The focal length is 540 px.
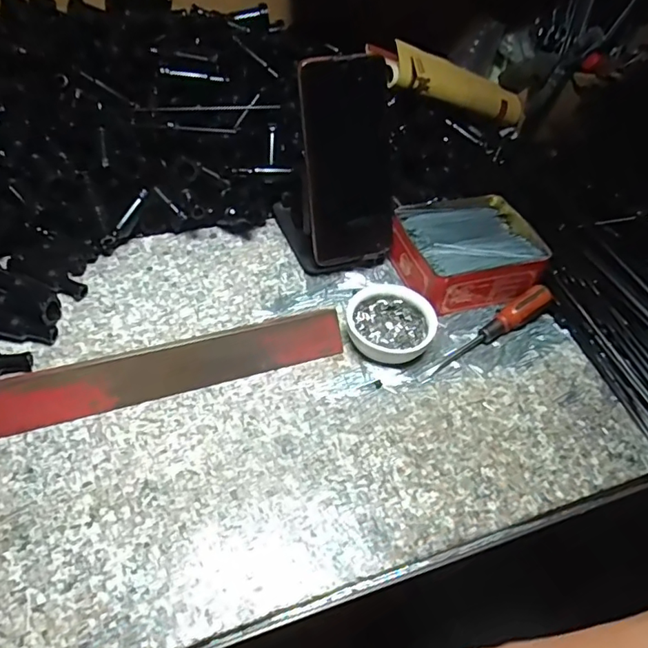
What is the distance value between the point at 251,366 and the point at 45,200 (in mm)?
245

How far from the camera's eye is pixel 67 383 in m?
0.380

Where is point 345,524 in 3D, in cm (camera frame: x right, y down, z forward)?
(1.4, 12.9, 34.9)

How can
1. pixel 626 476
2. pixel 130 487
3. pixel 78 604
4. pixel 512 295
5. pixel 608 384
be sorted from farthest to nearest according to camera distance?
pixel 512 295
pixel 608 384
pixel 626 476
pixel 130 487
pixel 78 604

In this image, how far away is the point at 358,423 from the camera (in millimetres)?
402

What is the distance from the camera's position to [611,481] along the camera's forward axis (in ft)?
1.282

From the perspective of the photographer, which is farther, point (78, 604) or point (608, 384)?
point (608, 384)

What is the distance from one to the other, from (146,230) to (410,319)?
0.871 feet

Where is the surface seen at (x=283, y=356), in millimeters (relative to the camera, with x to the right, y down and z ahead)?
(-32, 25, 431)

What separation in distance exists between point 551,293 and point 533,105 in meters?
0.339

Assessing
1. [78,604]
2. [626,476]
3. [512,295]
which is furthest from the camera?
[512,295]

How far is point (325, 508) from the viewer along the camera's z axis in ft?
1.165

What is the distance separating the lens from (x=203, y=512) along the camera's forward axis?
34.6 centimetres

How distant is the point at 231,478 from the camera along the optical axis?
362 millimetres

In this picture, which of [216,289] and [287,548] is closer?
[287,548]

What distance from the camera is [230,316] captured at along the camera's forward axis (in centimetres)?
46.3

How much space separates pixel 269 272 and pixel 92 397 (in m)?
0.191

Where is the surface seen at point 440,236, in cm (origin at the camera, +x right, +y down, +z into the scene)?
(10.8, -8.1, 50.3)

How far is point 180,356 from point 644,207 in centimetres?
44.1

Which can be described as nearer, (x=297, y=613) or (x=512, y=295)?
(x=297, y=613)

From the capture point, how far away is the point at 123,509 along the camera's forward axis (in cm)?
34.2

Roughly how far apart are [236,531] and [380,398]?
0.145m

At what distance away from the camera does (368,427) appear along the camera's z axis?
401 millimetres
